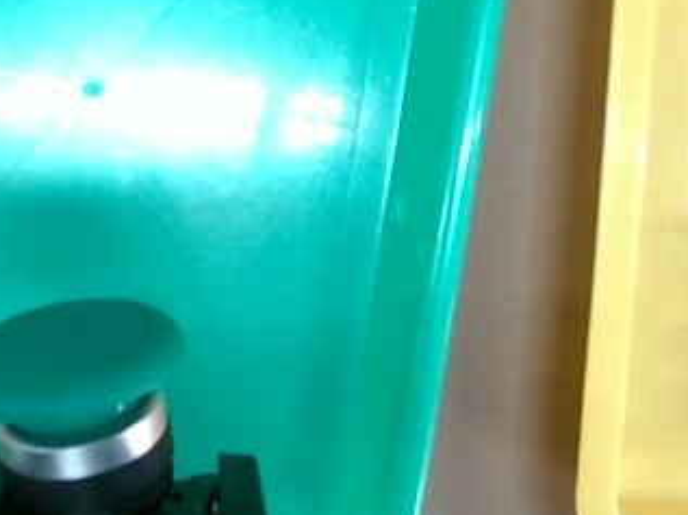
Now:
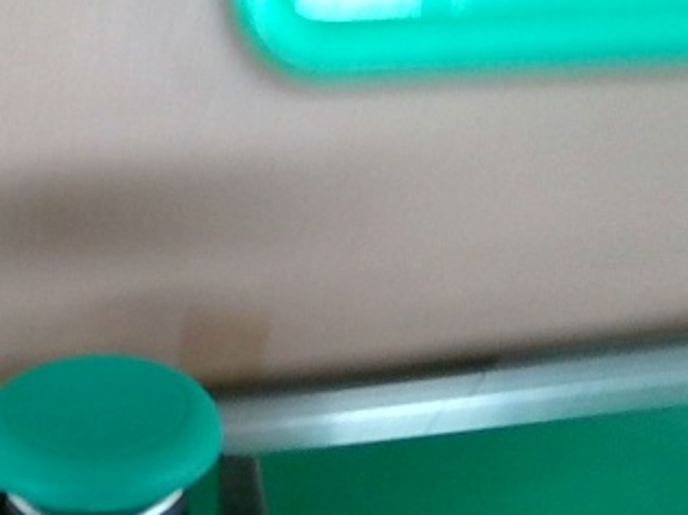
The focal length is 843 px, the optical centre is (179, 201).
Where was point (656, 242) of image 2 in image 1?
out of view
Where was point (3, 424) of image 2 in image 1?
moved
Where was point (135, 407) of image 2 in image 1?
moved
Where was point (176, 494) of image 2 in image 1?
moved
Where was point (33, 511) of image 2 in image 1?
moved
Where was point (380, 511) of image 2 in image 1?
out of view
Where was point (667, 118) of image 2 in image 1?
out of view
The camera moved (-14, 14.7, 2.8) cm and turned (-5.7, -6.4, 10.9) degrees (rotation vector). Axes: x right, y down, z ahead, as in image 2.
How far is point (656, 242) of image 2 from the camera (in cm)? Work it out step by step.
Match in image 1: out of view, so can't triangulate
Depth by eye ~ 28.2 cm
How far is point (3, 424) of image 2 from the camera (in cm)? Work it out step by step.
Match in image 1: it moved, so can't triangulate
Depth by eye ~ 13.2 cm
